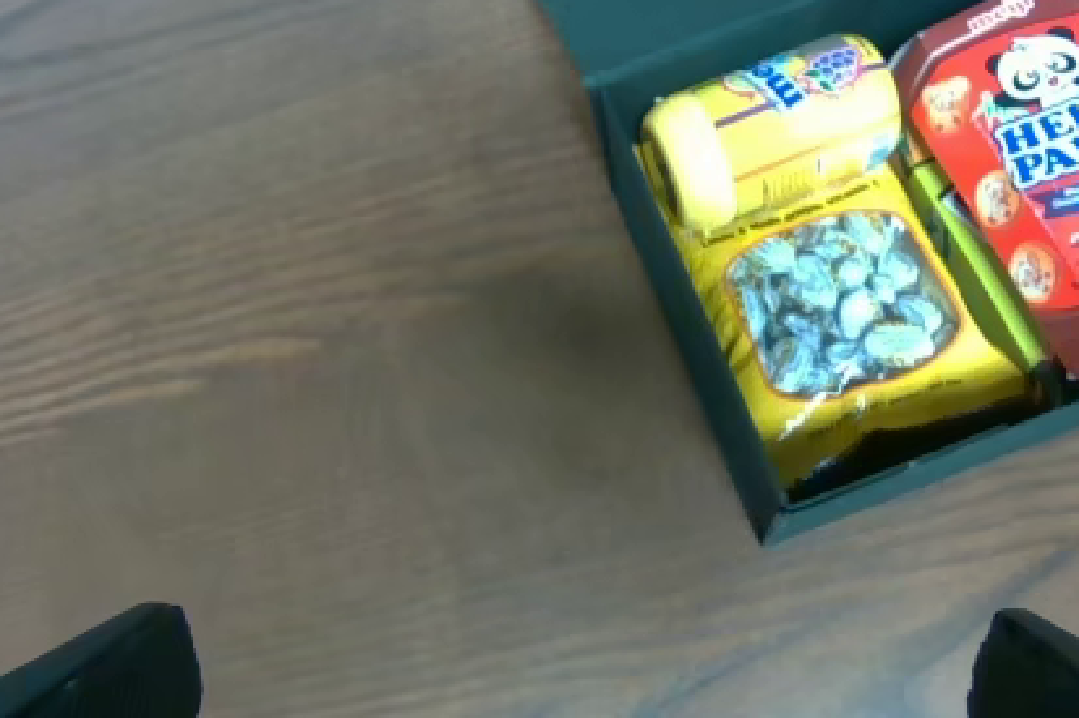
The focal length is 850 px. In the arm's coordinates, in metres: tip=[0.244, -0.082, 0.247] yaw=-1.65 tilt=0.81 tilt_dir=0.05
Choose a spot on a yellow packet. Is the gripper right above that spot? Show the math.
Yellow packet: at (863, 356)
Spot straight below the gripper: (660, 661)
Gap right in the picture: about 0.082 m
Gap up in the picture: about 0.112 m
Picture right, in the arm's axes = (cos(yaw), sin(yaw)) = (cos(-1.65), sin(-1.65)) = (-0.079, -0.997)
Picture up, in the arm's axes = (-sin(yaw), cos(yaw)) = (0.997, -0.079)
Move = gap right * picture right + gap up * picture up = 0.082 * (-0.079, -0.997) + 0.112 * (0.997, -0.079) = (0.105, -0.091) m
Goal = tip + move = (0.244, -0.082) + (0.105, -0.091) = (0.349, -0.173) m
Distance to move = sqrt(0.105^2 + (-0.091)^2) = 0.139 m
Lined up (within 0.02 m)? 0.139 >= 0.02, so no
